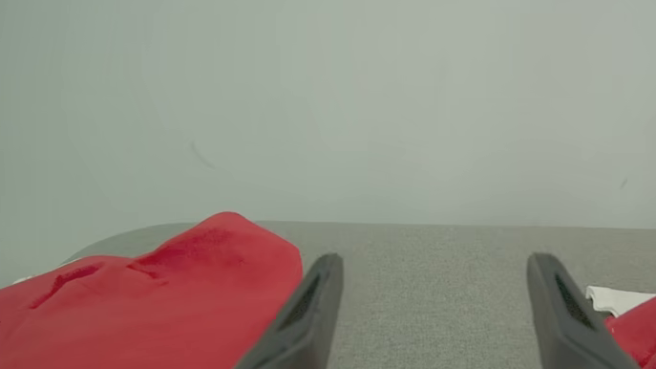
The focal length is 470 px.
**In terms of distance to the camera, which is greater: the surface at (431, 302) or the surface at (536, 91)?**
Probably the surface at (536, 91).

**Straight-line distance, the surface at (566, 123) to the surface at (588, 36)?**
About 10.6 cm apart.

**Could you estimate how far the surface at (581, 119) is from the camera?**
The depth is 55.2 cm.

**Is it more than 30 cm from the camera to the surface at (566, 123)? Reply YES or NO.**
YES

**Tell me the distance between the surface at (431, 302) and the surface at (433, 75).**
I get 33.3 cm.

